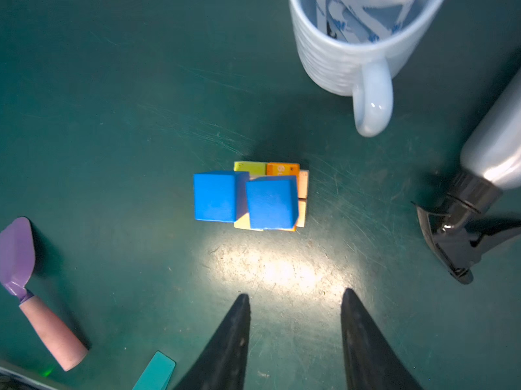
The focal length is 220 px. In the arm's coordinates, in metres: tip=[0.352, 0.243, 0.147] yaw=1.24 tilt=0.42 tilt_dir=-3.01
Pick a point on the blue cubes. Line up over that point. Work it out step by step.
Blue cubes: at (271, 202)
Spot straight below the gripper: (313, 218)
Error right in the picture: about -0.020 m
Error up in the picture: about 0.032 m
Picture right, in the arm's axes = (cos(yaw), sin(yaw)) = (cos(1.24), sin(1.24)) = (0.325, 0.946)
Picture up, in the arm's axes = (-sin(yaw), cos(yaw)) = (-0.946, 0.325)
Move = error right * picture right + error up * picture up = -0.020 * (0.325, 0.946) + 0.032 * (-0.946, 0.325) = (-0.037, -0.009) m
Goal = tip + move = (0.352, 0.243) + (-0.037, -0.009) = (0.315, 0.234) m
Length of the move = sqrt((-0.037)^2 + (-0.009)^2) = 0.038 m
Lined up before moving (within 0.02 m)? 0.038 >= 0.02, so no
